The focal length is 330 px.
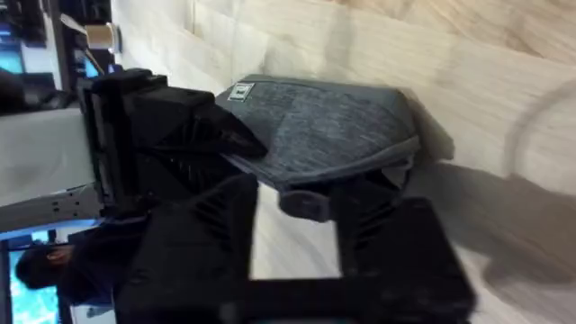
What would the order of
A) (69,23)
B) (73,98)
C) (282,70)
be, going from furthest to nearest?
(69,23)
(282,70)
(73,98)

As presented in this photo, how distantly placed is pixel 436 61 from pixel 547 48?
58mm

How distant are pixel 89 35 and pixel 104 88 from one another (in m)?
0.787

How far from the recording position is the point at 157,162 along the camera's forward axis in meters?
0.249

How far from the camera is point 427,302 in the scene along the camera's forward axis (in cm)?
9.8

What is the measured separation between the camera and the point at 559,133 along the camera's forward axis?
0.543 ft

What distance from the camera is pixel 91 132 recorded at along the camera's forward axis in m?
0.238

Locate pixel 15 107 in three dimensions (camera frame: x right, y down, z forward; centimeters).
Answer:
(-20.4, -3.7, 24.3)

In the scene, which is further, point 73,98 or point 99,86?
point 73,98

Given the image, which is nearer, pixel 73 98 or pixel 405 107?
pixel 405 107

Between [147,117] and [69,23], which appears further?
[69,23]

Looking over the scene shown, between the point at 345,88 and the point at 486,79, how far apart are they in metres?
0.088

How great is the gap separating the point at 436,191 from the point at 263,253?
27.4 cm

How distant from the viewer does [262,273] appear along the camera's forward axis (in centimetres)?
44.8

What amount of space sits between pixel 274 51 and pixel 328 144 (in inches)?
6.97

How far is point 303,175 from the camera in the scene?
20.2cm

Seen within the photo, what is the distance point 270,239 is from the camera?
16.37 inches

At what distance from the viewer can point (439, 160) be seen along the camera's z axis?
219 mm

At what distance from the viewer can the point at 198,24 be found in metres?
0.483

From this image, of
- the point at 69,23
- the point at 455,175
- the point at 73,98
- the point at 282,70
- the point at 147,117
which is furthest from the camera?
the point at 69,23

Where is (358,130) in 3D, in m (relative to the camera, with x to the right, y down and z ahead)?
(0.041, -0.016, 0.202)

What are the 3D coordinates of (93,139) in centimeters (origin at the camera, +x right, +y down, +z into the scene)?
(-14.6, -1.3, 24.1)

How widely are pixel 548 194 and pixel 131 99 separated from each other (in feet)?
0.865
